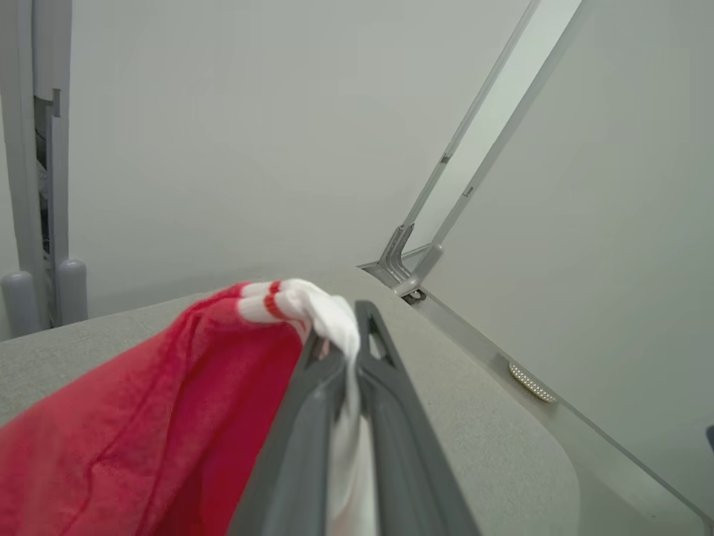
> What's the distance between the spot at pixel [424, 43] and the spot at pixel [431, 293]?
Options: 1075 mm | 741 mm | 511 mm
741 mm
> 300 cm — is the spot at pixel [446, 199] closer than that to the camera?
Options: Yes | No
Yes
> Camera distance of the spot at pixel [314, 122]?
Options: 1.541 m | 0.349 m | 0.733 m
0.733 m
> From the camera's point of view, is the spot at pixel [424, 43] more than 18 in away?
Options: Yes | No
Yes
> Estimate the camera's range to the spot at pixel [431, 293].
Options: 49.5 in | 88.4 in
49.5 in
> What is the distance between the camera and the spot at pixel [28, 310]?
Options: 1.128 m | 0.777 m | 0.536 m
0.536 m
